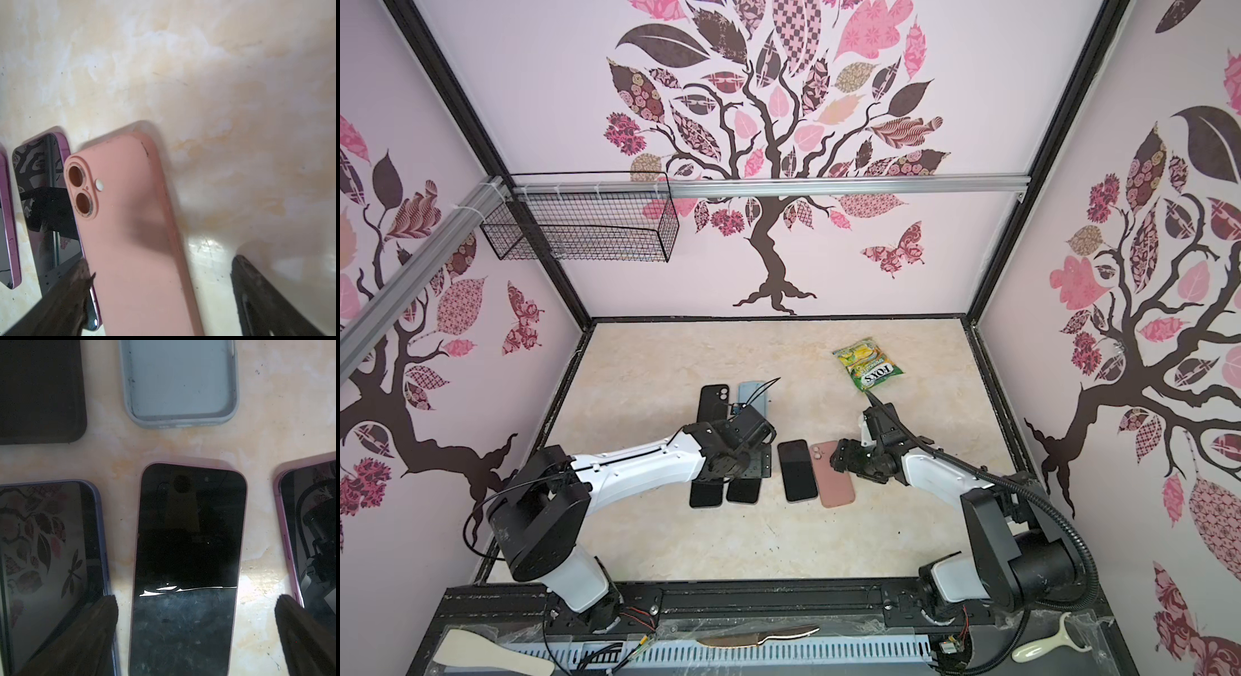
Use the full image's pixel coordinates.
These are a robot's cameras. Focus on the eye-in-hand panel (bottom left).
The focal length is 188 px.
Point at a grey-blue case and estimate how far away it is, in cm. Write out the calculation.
Pixel: (178, 383)
Edge pixels: (123, 384), (238, 381)
Size in the image = sqrt((238 - 123)^2 + (384 - 381)^2) = 115 px
Actual size ≈ 7.8 cm
Distance = focal length * actual size / size in the image = 188 * 7.8 / 115 = 12.8 cm
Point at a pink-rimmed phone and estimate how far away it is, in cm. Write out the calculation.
Pixel: (189, 561)
Edge pixels: (135, 568), (239, 576)
Size in the image = sqrt((239 - 135)^2 + (576 - 568)^2) = 104 px
Actual size ≈ 7.2 cm
Distance = focal length * actual size / size in the image = 188 * 7.2 / 104 = 13.0 cm
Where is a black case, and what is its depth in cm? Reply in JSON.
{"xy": [16, 389], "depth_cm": 11.6}
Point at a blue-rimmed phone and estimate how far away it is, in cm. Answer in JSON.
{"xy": [39, 561], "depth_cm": 11.9}
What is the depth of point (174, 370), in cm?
12.8
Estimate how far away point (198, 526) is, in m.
0.127
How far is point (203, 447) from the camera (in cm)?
13.2
